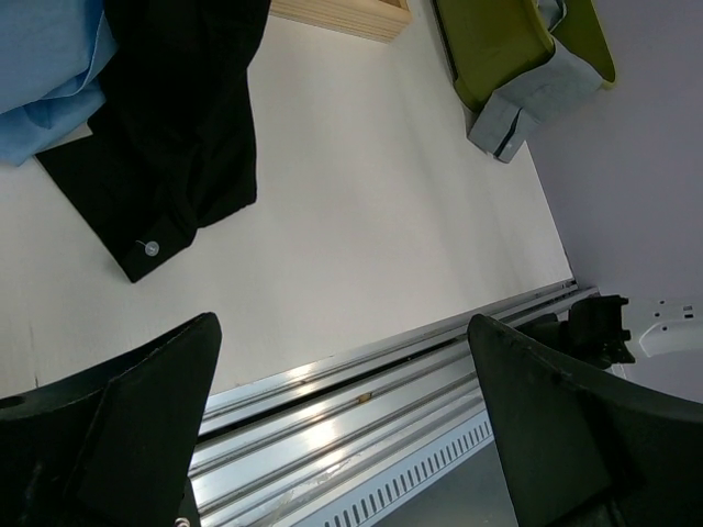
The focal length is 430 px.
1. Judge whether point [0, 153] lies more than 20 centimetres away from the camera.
yep
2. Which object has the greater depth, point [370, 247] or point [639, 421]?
The more distant is point [370, 247].
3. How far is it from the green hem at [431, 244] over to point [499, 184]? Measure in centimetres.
No green hem in view, so I can't say.
